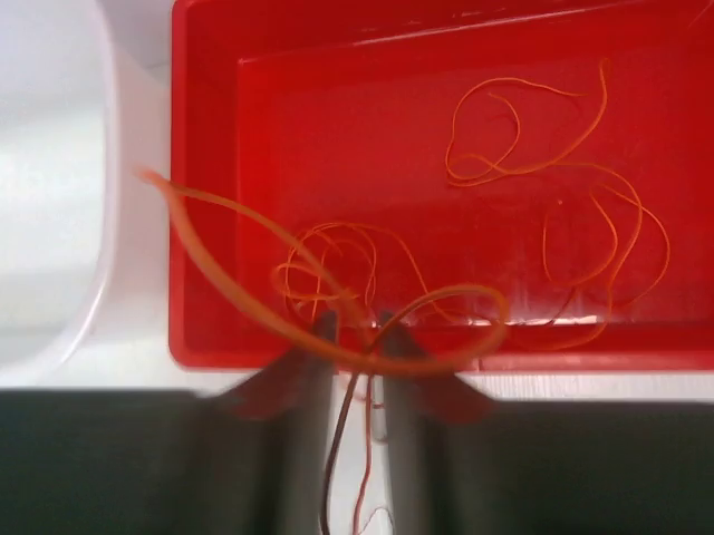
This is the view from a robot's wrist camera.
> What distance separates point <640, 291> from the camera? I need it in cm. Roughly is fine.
approximately 31cm
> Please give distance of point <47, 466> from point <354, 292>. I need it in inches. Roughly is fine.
approximately 13in
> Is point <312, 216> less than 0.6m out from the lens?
yes
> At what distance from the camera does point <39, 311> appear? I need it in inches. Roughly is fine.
approximately 17in
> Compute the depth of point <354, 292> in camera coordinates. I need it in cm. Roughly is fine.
approximately 36cm
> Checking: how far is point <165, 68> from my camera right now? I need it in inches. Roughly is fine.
approximately 14in
